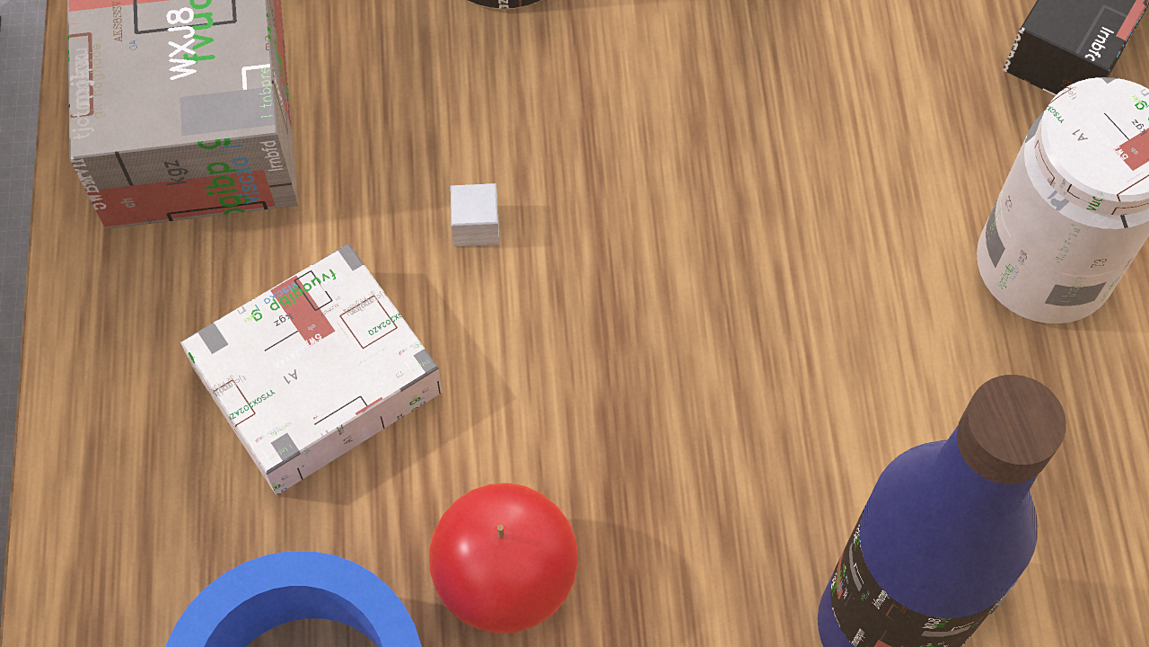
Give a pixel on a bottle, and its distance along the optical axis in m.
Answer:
(946,526), 0.560 m

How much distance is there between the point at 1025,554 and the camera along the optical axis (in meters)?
0.582

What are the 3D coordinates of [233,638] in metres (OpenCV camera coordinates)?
(-0.142, 0.131, 0.696)

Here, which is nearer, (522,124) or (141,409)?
(141,409)

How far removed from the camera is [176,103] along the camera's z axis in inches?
29.81

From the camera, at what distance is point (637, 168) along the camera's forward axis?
820mm

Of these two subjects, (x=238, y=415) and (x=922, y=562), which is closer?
(x=922, y=562)

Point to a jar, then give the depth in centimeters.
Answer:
(1072, 204), 69.6 centimeters

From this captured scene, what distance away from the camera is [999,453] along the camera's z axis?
0.508 metres

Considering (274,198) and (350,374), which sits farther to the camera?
(274,198)

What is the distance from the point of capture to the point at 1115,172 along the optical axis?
2.245ft

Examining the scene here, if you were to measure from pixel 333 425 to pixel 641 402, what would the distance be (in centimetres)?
14.1

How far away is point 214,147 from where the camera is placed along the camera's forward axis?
0.753m

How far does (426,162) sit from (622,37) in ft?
0.403

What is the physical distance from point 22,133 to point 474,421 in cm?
93.5

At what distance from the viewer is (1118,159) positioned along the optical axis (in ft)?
2.254

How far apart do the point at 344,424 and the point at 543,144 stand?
7.29 inches

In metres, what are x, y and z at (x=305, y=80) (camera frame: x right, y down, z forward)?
(-0.136, -0.123, 0.841)

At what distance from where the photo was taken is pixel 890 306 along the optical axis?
0.787 metres
